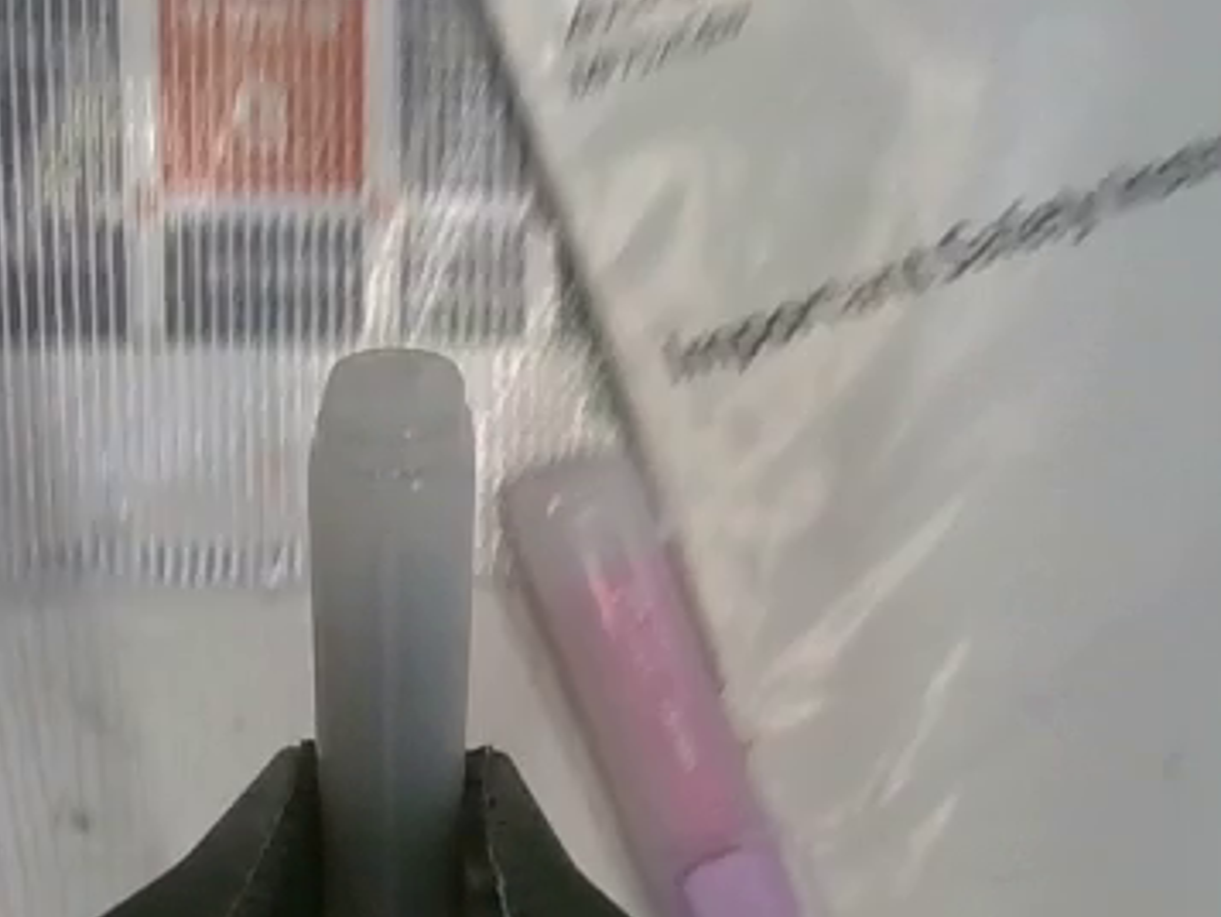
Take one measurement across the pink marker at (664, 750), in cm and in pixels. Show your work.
True size ≈ 2.5 cm
Endpoints: (604, 774), (728, 726)
Size in the image = √((728 − 604)² + (774 − 726)²) = 133 px
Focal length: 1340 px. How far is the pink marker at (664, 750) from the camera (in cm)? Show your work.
Depth = focal length × true size ÷ size in the image = 1340 × 2.5 ÷ 133 = 25.2 cm
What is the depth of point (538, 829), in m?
0.118
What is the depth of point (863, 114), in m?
0.221
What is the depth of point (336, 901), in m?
0.138
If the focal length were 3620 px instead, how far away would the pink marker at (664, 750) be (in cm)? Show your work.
Depth = focal length × true size ÷ size in the image = 3620 × 2.5 ÷ 133 = 68.0 cm
